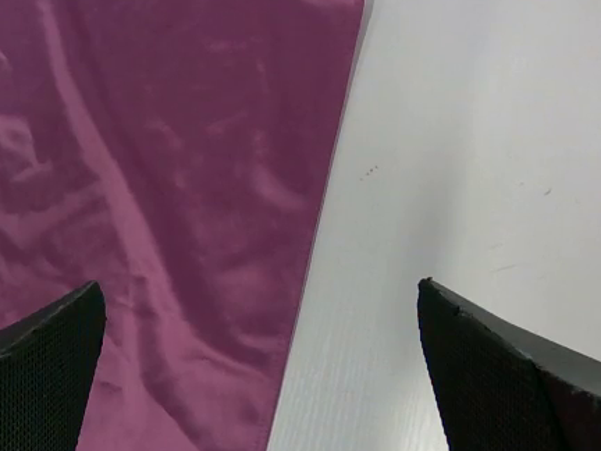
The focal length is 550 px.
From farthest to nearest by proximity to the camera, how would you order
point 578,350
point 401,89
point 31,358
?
point 401,89 → point 578,350 → point 31,358

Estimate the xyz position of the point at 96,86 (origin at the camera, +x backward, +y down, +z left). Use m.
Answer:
(-0.370, -0.097, 0.143)

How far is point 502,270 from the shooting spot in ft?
1.068

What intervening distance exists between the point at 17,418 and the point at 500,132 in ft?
1.021

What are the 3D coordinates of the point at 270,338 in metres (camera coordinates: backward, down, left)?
(-0.334, 0.069, 0.019)

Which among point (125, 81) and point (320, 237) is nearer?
point (320, 237)

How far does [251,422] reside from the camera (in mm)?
328

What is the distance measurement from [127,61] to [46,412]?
0.312m

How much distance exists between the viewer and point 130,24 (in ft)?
1.230

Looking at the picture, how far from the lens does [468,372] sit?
0.377 feet

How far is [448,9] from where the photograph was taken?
35.2cm

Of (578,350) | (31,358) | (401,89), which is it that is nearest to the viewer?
(31,358)

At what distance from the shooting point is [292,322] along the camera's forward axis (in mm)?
334

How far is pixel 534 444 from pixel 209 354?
26.9cm

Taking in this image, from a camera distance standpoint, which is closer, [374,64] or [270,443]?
[270,443]

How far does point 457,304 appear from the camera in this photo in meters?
0.126

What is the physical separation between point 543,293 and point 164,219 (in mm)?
234

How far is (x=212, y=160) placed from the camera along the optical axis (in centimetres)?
35.4

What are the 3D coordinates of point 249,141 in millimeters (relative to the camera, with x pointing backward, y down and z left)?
(-354, -55, 34)

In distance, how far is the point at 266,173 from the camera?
349 millimetres

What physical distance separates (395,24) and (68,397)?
12.26 inches

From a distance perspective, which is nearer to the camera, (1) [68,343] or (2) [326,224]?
(1) [68,343]

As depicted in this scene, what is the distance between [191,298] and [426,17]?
0.235 m
